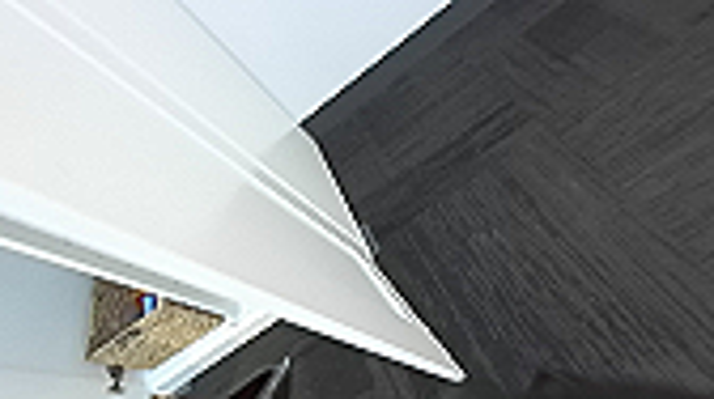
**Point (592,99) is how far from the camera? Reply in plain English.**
0.860 metres or so.

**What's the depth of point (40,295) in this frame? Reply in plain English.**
I'd say 0.749 metres.

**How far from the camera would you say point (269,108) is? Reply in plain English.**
1.032 metres from the camera.

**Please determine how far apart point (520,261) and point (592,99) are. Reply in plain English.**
~0.421 metres

